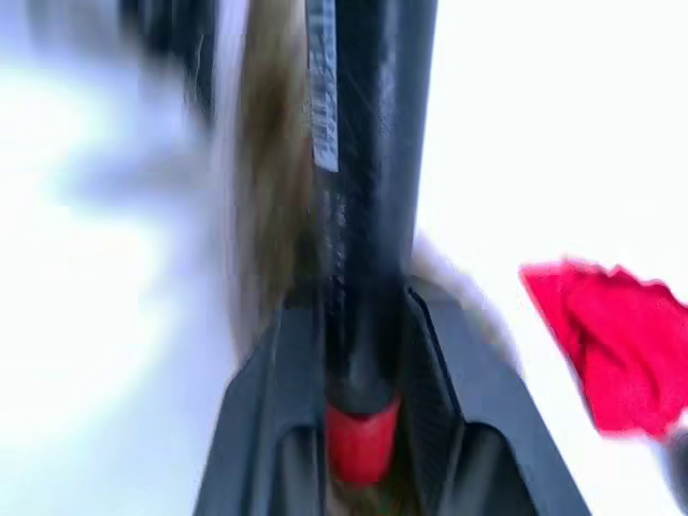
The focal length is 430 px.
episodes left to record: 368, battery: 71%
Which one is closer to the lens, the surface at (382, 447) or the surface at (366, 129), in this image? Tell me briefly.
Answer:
It looks like the surface at (366, 129) is nearer.
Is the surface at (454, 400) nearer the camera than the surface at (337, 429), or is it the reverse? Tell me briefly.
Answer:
The surface at (454, 400) is nearer the lens.
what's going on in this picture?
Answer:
a dark gripper is holding a black marker-like stick with a red tip over a bright white surface, with a crumpled red cloth off to the right.
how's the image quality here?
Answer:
it's pretty blurry and overexposed, with the background washed out to white.
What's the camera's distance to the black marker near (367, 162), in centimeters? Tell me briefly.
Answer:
Roughly 6.8 cm from the viewpoint.
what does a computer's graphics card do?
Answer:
it handles drawing images and video so they can show up on the screen.
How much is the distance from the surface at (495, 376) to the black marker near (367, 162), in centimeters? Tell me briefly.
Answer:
That's roughly 3.9 cm.
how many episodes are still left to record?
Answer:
368 episodes
